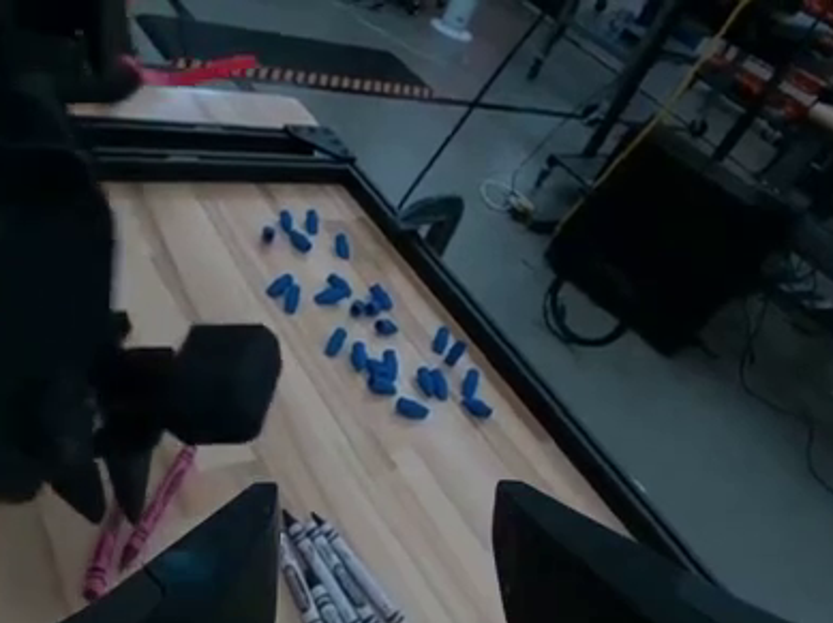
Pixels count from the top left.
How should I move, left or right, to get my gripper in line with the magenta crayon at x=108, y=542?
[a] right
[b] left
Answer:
[b]
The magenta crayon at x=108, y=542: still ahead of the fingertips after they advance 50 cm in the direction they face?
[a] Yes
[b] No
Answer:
[b]
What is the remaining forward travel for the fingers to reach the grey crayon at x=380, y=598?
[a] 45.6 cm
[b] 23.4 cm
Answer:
[b]
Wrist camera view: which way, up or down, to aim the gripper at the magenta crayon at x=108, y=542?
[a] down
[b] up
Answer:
[a]
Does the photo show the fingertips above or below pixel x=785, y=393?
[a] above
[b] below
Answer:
[b]
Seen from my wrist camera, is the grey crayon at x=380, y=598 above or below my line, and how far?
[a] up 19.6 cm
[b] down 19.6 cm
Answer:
[b]
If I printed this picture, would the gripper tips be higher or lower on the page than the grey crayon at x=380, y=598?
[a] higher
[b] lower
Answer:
[a]
